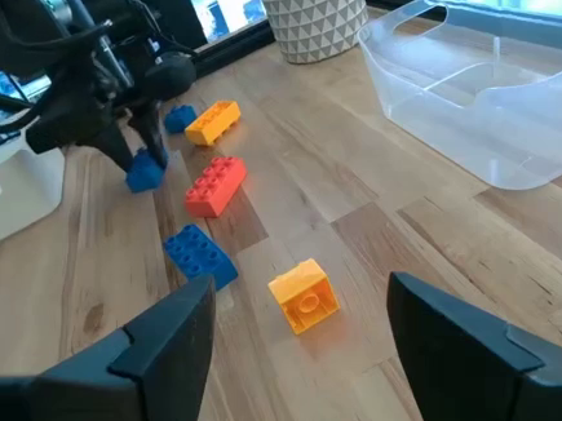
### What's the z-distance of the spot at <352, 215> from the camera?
32.6 centimetres

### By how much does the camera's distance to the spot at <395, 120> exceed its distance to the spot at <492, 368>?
33.3 centimetres

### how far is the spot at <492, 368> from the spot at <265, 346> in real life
20.5 centimetres

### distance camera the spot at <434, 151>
35.3 centimetres

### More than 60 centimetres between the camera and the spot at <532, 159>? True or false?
False

